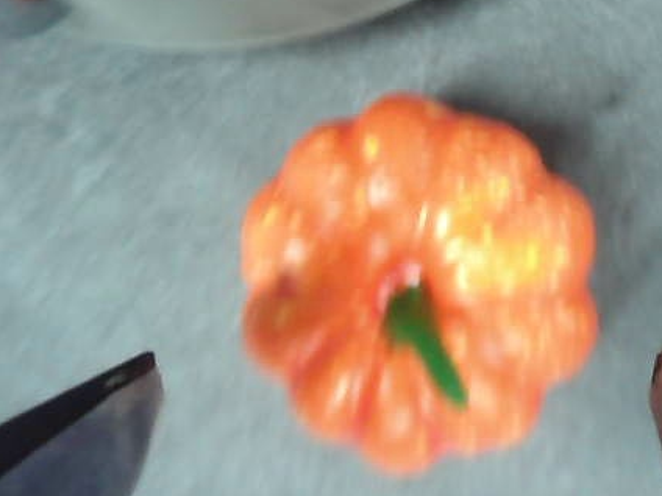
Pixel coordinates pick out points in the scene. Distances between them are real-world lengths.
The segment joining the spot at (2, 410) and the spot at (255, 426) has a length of 74 mm.
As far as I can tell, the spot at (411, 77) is 196 mm from the camera.
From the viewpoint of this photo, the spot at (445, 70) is 194 mm away.
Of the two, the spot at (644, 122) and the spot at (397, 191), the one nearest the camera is the spot at (397, 191).
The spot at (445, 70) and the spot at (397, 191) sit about 66 mm from each other.
